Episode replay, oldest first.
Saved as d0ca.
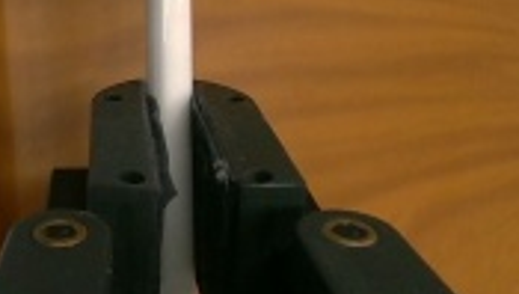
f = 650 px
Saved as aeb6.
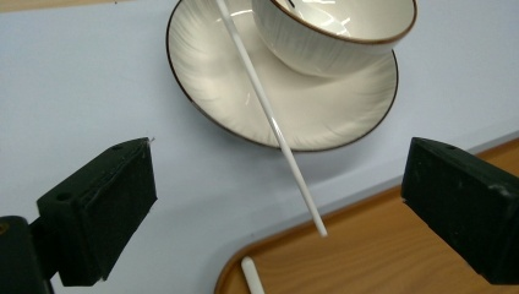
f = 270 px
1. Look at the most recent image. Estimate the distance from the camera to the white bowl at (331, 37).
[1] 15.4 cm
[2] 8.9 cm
[1] 15.4 cm
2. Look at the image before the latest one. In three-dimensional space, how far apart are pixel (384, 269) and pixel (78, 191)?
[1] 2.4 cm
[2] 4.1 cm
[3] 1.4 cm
[2] 4.1 cm
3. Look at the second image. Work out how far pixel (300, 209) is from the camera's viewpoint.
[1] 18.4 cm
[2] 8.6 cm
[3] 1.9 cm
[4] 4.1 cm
[1] 18.4 cm
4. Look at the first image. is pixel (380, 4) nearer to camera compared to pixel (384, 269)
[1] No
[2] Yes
[1] No
